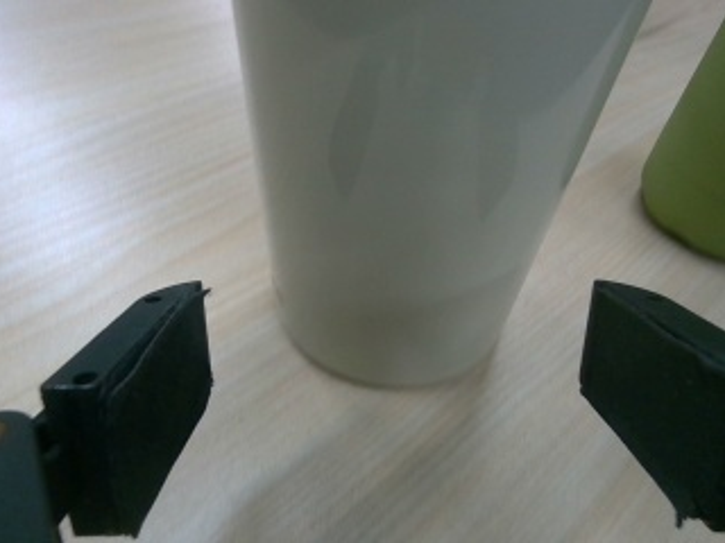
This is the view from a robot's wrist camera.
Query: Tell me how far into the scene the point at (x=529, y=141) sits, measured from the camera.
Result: That's 9.2 cm.
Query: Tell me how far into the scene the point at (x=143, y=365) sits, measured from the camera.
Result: That's 7.1 cm.
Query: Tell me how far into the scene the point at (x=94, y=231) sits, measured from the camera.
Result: That's 18.6 cm.
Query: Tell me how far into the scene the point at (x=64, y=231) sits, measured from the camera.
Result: That's 18.5 cm.
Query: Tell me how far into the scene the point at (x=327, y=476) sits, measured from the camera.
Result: That's 12.9 cm.
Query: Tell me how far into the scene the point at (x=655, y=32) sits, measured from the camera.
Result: That's 35.0 cm.
